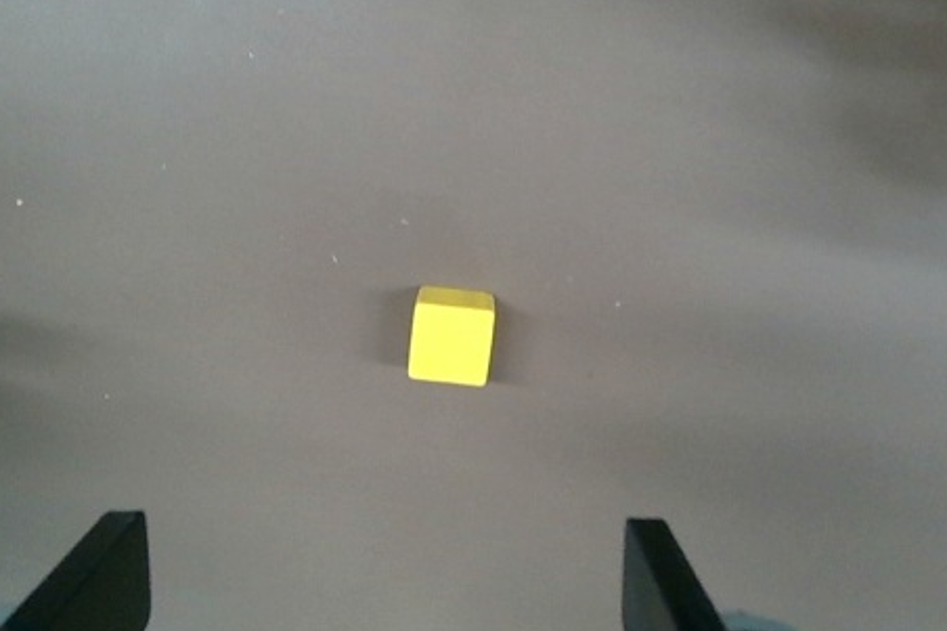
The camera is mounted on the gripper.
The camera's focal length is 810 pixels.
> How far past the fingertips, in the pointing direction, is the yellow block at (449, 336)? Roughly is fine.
0.34 m
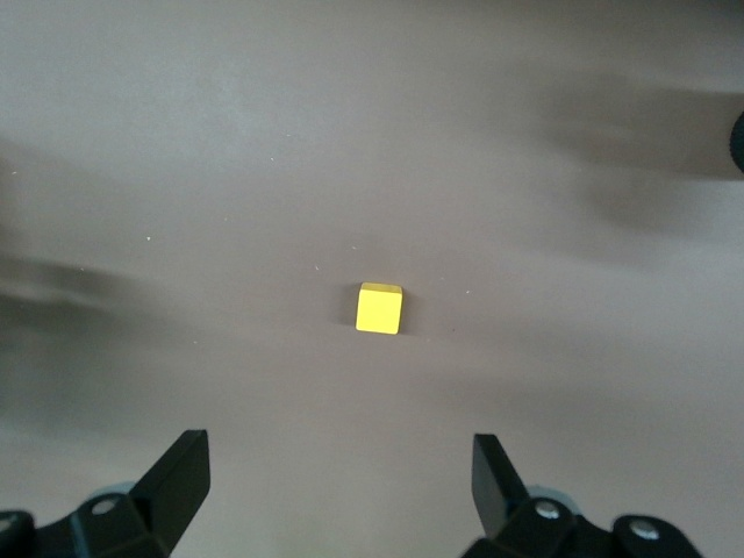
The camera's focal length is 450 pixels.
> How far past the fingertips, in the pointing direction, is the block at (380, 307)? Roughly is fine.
0.36 m
